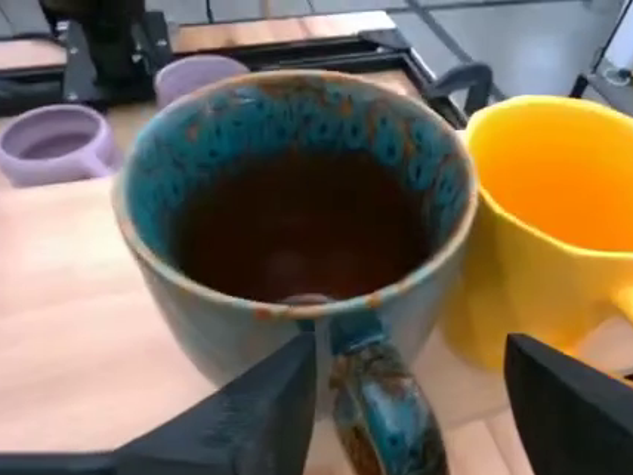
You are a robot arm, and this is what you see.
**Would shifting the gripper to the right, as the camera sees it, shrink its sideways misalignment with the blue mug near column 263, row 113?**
No.

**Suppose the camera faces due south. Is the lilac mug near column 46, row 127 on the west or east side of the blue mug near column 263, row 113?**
East.

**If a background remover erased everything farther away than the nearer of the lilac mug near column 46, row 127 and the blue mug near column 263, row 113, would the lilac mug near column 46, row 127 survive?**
No.

